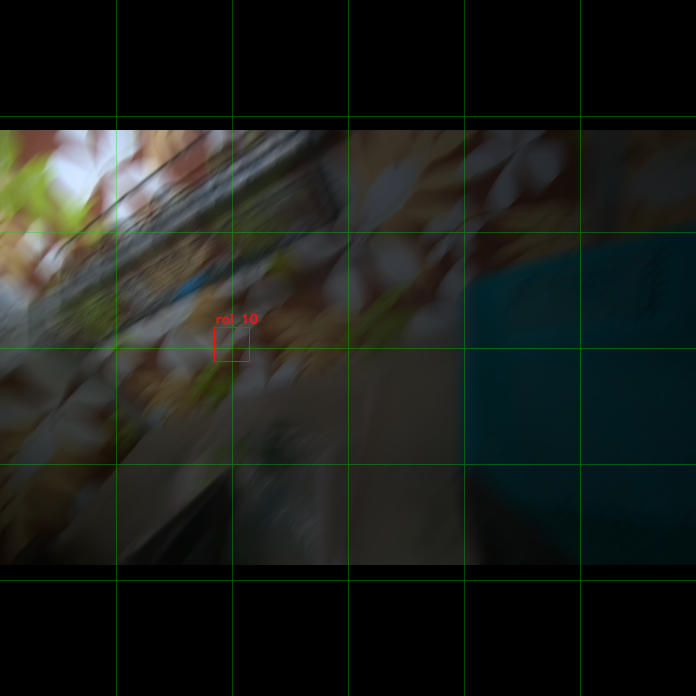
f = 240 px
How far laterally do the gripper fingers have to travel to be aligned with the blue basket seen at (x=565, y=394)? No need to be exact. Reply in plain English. 10 in right to line up with the blue basket seen at (x=565, y=394).
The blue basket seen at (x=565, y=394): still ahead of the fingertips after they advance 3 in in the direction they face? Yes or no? Yes.
